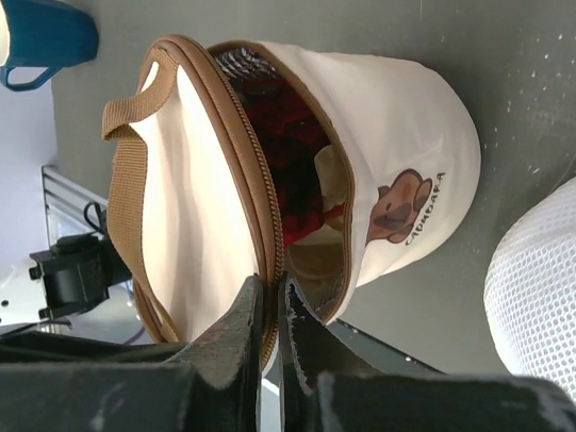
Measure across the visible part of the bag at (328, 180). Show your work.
Actual size ≈ 23.1 cm
Edge pixels: (110, 191), (478, 174)
Size in pixels = sqrt((478 - 110)^2 + (191 - 174)^2) = 368 px
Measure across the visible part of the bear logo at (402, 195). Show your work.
Actual size ≈ 4.0 cm
Edge pixels: (380, 238), (415, 171)
Size in pixels = sqrt((415 - 380)^2 + (238 - 171)^2) = 76 px
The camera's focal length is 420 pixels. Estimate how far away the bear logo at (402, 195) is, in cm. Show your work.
Depth = focal length * actual size / size in pixels = 420 * 4.0 / 76 = 22.1 cm
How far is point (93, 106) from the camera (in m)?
0.589
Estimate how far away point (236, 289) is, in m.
0.169
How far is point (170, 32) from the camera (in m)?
0.456
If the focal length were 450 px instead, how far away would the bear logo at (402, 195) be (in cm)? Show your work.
Depth = focal length * actual size / size in pixels = 450 * 4.0 / 76 = 23.7 cm
